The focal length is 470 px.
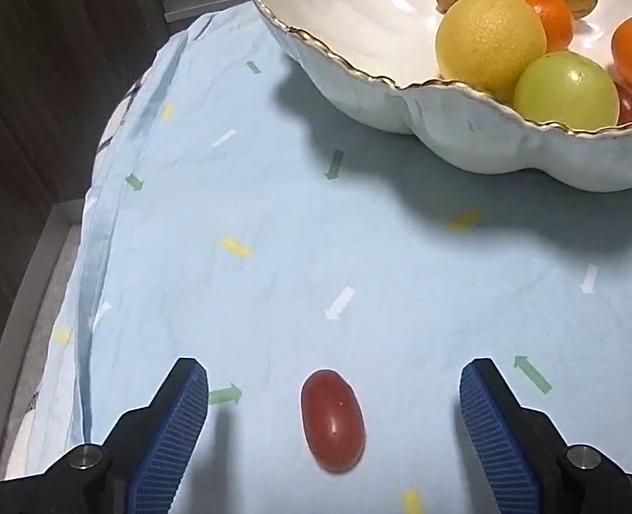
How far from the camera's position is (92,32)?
0.580 metres

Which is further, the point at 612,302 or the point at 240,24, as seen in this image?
the point at 240,24

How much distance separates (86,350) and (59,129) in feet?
2.366

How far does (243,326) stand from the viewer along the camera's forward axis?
16.2cm

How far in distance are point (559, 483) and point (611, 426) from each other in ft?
0.250

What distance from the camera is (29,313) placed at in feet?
2.522

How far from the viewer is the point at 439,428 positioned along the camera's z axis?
131 millimetres

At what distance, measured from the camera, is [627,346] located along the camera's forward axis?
13.5cm

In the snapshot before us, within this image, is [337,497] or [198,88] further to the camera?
[198,88]

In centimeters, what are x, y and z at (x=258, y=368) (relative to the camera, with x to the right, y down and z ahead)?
(-1.9, 3.7, 15.2)

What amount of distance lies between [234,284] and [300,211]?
0.042 metres

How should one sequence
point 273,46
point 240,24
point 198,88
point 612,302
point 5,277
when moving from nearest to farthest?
1. point 612,302
2. point 198,88
3. point 273,46
4. point 240,24
5. point 5,277

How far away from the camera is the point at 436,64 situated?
9.78 inches

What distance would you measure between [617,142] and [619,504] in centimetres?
10.3

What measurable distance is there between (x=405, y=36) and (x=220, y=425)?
247 millimetres

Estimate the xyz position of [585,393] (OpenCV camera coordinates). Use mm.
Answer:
(87, 45, 129)

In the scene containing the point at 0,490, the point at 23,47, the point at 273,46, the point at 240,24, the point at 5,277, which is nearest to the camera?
the point at 0,490

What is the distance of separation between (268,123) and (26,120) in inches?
27.77

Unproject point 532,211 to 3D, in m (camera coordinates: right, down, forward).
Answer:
(0.089, -0.018, 0.177)

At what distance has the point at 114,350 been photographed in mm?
160

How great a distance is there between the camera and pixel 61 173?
80.6cm

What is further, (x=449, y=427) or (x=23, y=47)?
(x=23, y=47)

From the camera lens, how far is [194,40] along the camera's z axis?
0.309 meters
